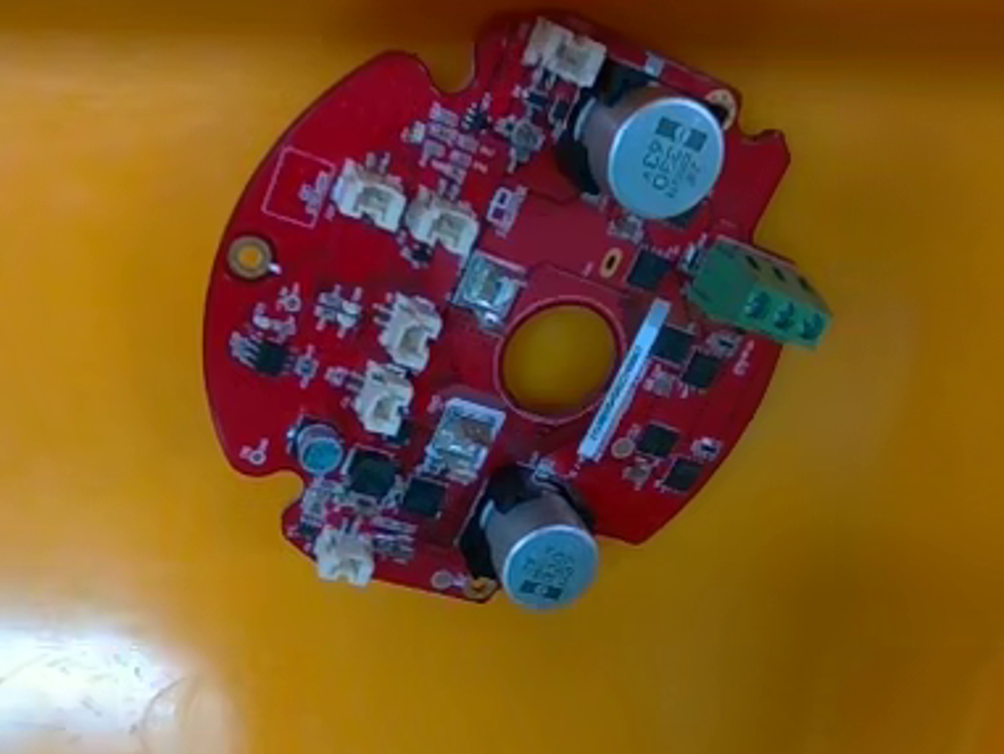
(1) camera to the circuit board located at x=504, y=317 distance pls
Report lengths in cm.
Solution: 15.3 centimetres
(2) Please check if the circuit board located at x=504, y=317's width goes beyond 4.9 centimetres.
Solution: Yes
